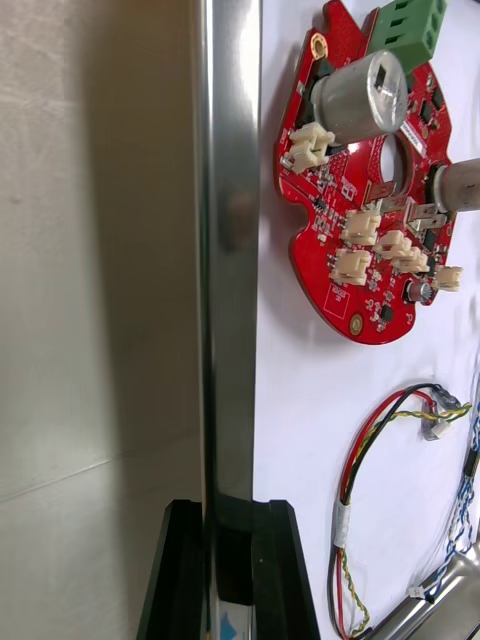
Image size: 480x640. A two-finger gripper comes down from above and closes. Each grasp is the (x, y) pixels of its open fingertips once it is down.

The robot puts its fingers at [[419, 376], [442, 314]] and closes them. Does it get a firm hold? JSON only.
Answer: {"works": false, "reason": "misses"}

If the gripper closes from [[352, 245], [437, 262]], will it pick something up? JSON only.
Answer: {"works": false, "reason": "blocked"}

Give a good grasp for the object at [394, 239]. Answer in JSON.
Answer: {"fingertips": [[386, 290], [412, 218]]}

